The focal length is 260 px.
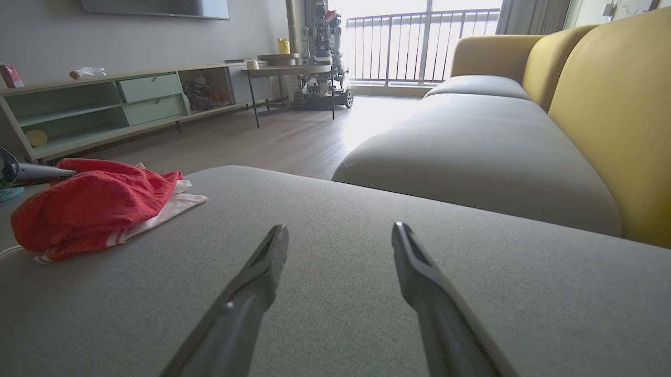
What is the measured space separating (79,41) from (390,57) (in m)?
3.01

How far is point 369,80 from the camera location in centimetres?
353.4

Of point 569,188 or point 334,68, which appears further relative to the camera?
point 334,68

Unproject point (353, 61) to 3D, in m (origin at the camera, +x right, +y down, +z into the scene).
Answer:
(0.250, -1.721, 3.536)

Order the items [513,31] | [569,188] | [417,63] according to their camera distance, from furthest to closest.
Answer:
[417,63] → [513,31] → [569,188]

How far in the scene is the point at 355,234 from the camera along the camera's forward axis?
289 millimetres

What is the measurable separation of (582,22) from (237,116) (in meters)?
2.96

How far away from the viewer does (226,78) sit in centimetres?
225.5

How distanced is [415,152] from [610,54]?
61.7cm

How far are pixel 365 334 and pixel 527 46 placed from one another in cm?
249.9

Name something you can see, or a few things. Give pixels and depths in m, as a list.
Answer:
- yellow backrest (618, 105): 0.555 m

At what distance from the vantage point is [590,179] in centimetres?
47.3

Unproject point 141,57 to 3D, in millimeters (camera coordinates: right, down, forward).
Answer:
(-1488, -994, 1939)

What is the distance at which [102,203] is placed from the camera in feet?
0.94

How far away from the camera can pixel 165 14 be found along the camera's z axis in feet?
6.39

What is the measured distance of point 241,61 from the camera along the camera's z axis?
2.33 m

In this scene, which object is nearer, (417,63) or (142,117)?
(142,117)

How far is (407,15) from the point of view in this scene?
303.0cm
